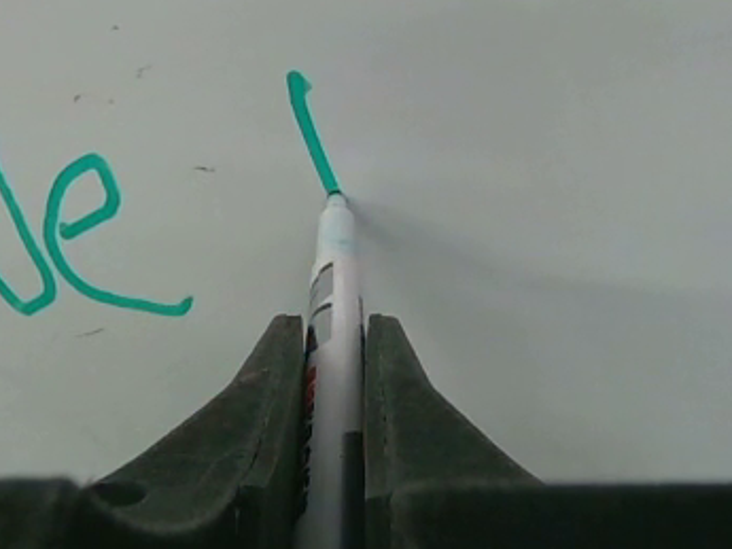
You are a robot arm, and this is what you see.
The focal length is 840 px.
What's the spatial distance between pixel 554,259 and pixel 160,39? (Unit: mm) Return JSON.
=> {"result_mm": 100}
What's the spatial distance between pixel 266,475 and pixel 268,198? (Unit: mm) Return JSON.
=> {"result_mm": 117}
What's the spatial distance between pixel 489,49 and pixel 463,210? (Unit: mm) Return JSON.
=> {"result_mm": 37}
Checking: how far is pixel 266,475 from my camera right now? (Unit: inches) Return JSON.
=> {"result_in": 3.2}
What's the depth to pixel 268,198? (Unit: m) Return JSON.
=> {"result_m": 0.190}
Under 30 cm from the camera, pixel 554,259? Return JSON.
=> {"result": true}
